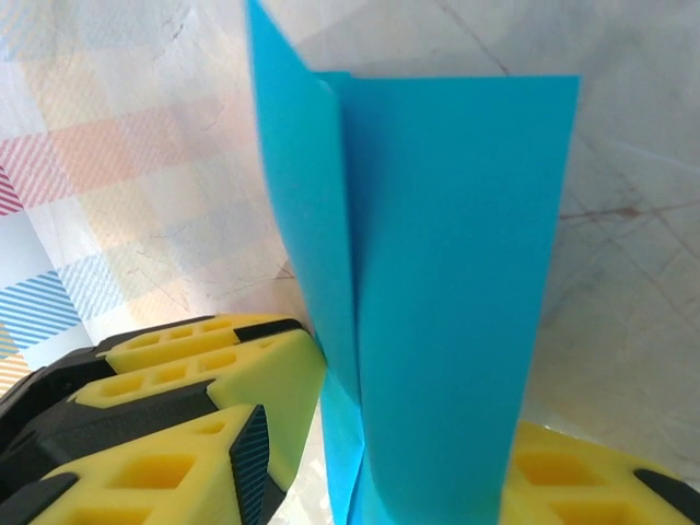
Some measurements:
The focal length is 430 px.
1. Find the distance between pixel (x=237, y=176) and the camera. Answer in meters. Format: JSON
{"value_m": 0.136}
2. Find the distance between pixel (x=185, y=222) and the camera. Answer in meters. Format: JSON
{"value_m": 0.181}
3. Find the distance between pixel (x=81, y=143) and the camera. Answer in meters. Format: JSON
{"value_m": 0.241}
